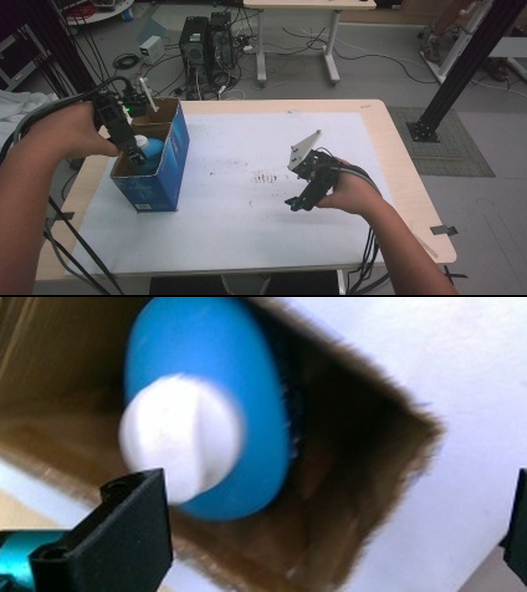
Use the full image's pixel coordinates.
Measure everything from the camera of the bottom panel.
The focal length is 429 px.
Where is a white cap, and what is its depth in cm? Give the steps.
Position in the image: (180, 439)
Endpoints: (139, 393), (222, 476)
Apparent size = √((222 − 139)² + (476 − 393)²) = 117 px
Real size ≈ 3.0 cm
Depth = focal length × real size / apparent size = 429 × 3.0 / 117 = 11.0 cm
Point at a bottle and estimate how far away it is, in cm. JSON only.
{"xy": [213, 364], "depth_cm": 13.0}
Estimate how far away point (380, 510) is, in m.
0.161
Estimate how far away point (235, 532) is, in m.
0.196
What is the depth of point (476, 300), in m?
0.282
